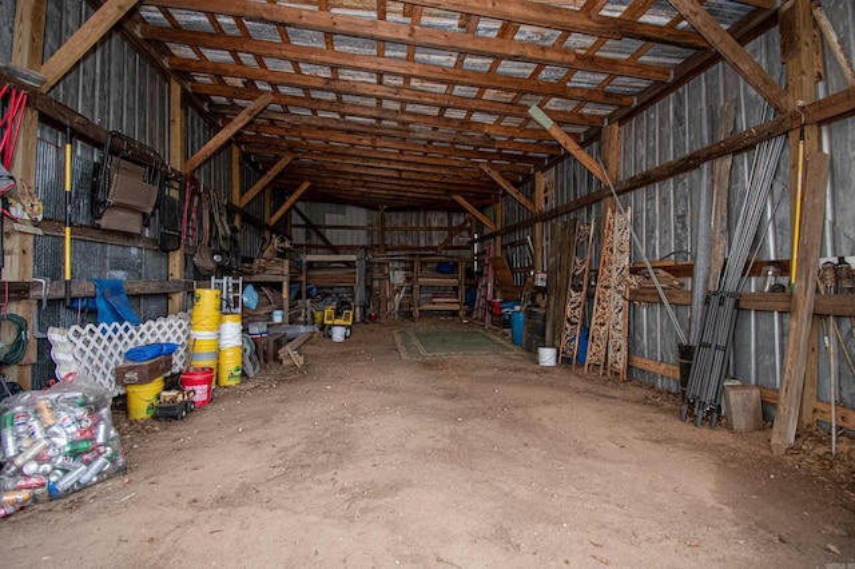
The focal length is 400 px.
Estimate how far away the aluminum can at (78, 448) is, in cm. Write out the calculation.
Endpoints: (65, 449), (92, 445)
Real size ≈ 16.8 cm
Apparent size = √((92 − 65)² + (449 − 445)²) = 27 px
Depth = focal length × real size / apparent size = 400 × 16.8 / 27 = 248.9 cm
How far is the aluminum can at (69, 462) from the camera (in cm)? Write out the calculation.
Endpoints: (55, 460), (80, 465)
Real size ≈ 15.4 cm
Apparent size = √((80 − 55)² + (465 − 460)²) = 25 px
Depth = focal length × real size / apparent size = 400 × 15.4 / 25 = 246.4 cm
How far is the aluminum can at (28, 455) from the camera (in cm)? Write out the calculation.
Endpoints: (13, 466), (47, 439)
Real size ≈ 25.3 cm
Apparent size = √((47 − 13)² + (466 − 439)²) = 43 px
Depth = focal length × real size / apparent size = 400 × 25.3 / 43 = 235.3 cm
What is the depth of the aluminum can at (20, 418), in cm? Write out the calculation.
Endpoints: (20, 406), (20, 432)
Real size ≈ 15.2 cm
Apparent size = 432 − 406 = 26 px
Depth = focal length × real size / apparent size = 400 × 15.2 / 26 = 233.8 cm
